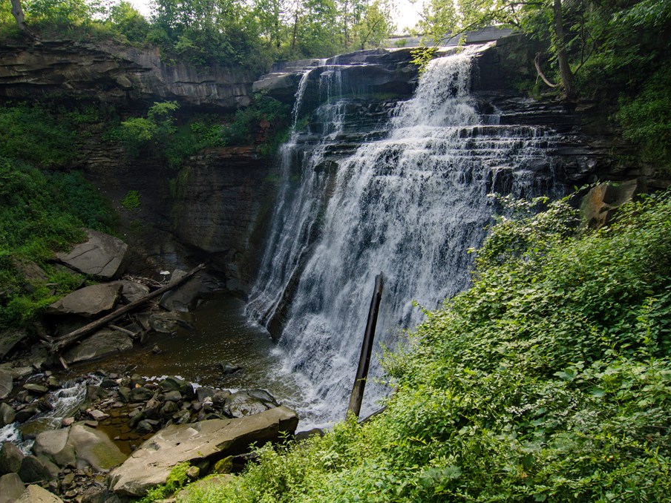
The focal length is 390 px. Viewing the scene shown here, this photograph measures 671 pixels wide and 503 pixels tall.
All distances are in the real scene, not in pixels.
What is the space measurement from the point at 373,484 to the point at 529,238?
5.10 metres

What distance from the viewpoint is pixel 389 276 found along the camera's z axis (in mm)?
11289

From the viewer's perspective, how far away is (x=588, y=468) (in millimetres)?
3072

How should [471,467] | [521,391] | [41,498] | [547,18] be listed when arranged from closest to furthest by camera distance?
1. [471,467]
2. [521,391]
3. [41,498]
4. [547,18]

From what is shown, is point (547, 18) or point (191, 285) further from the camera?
point (191, 285)

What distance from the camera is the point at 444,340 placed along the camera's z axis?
230 inches

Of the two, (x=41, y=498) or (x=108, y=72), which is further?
(x=108, y=72)

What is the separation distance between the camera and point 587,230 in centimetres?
745

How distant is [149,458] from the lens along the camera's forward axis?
7435 millimetres

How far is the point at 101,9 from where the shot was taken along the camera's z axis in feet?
65.9

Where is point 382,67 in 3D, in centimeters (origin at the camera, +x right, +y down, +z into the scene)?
(207, -810, 1732)

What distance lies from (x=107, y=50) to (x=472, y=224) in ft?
61.5

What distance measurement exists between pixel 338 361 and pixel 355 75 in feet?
42.1

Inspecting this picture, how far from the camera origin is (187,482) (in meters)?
6.84

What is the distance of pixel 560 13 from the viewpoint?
11.3 metres

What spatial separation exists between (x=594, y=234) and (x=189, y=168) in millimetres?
17331

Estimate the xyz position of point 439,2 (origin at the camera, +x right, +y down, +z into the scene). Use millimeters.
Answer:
(3311, -7913, 12501)

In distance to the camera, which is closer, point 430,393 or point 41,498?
point 430,393

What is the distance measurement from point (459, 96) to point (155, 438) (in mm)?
14506

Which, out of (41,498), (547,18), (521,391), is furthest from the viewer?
(547,18)

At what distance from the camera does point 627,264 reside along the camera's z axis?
17.2 ft

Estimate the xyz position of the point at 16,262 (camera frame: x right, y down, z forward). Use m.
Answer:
(-11.03, 0.40, 13.47)

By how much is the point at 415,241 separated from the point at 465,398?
287 inches
